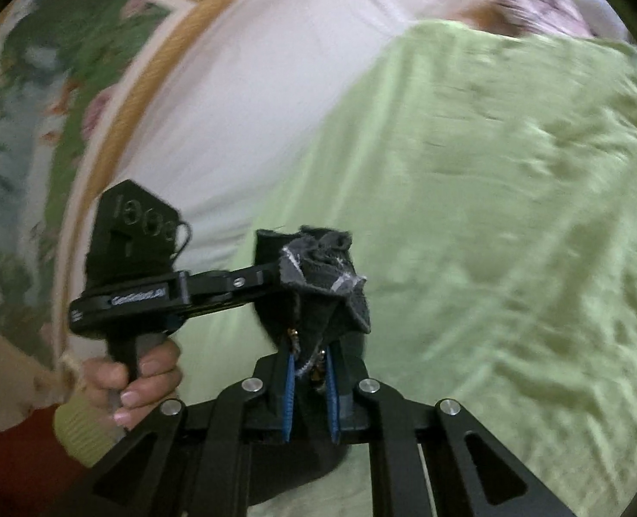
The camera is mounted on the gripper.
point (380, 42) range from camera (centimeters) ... 45.4
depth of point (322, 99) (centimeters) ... 49.0
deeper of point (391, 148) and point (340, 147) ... point (340, 147)
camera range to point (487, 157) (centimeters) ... 21.7
